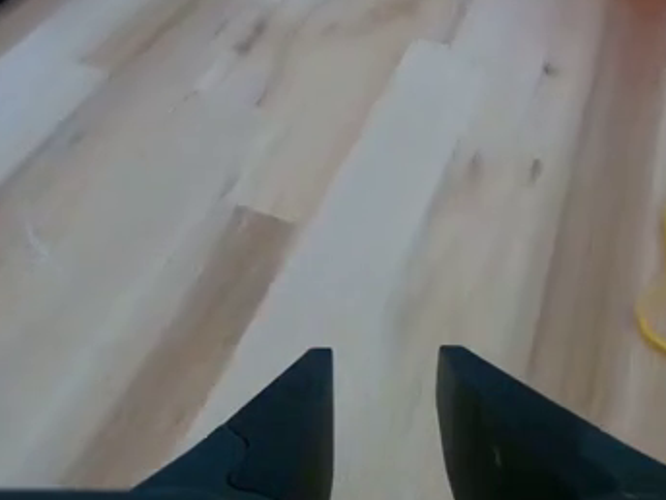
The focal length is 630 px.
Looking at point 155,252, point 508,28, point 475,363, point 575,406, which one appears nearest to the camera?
point 475,363

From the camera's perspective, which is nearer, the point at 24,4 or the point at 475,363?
the point at 475,363

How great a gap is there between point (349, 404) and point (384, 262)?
0.203 ft

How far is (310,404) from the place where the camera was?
8.2 cm

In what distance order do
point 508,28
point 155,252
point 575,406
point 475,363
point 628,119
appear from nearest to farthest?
point 475,363 < point 575,406 < point 155,252 < point 628,119 < point 508,28

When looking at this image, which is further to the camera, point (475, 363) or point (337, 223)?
point (337, 223)

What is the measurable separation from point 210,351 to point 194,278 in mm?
34

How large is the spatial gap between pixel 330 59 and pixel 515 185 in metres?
0.12

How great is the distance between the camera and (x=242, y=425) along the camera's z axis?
7.5 centimetres

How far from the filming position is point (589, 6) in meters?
0.37

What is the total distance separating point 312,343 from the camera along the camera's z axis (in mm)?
223

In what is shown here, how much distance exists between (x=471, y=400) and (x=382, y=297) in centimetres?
14.9

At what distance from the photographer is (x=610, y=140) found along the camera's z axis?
0.29m

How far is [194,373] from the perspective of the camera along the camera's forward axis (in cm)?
21.5

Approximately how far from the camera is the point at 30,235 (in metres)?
0.25

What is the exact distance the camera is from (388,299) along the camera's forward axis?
23.5 centimetres

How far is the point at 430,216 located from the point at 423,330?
56 mm

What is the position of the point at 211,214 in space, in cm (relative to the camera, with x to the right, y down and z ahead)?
(-5.0, -1.5, 26.1)

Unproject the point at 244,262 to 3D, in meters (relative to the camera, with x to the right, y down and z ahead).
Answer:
(-0.034, 0.005, 0.246)

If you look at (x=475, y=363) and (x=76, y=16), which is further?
(x=76, y=16)

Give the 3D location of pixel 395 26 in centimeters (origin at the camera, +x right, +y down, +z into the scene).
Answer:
(3.5, -12.4, 35.1)

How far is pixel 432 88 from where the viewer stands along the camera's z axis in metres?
0.32

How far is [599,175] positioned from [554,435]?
23.4cm
